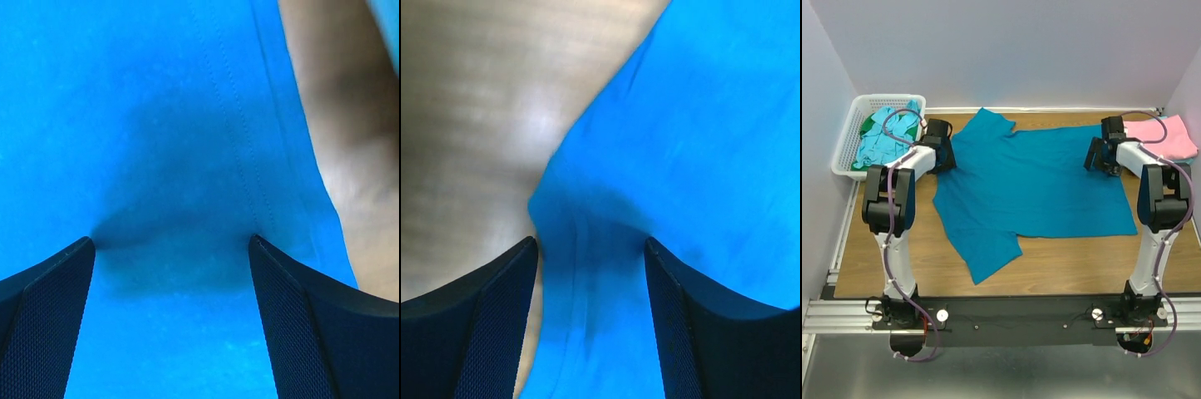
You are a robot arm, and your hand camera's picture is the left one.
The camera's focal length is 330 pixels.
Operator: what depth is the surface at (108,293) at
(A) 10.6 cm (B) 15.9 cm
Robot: (B) 15.9 cm
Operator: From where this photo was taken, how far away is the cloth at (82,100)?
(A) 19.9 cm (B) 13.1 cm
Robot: (B) 13.1 cm
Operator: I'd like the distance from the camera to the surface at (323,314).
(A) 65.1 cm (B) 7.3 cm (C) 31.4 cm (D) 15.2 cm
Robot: (B) 7.3 cm
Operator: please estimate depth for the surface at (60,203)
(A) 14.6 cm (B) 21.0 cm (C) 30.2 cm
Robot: (A) 14.6 cm
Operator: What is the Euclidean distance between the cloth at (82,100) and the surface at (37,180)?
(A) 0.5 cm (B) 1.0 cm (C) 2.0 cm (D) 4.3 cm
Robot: (D) 4.3 cm
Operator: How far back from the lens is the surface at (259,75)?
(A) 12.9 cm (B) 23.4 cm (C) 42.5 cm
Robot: (A) 12.9 cm
